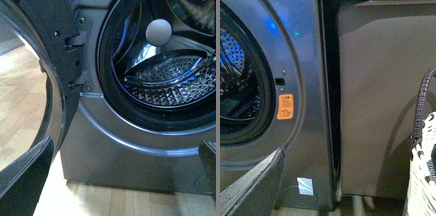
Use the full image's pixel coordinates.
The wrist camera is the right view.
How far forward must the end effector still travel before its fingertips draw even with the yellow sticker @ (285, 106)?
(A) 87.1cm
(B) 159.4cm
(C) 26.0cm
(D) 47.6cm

(C) 26.0cm

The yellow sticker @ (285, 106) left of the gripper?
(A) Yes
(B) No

(A) Yes

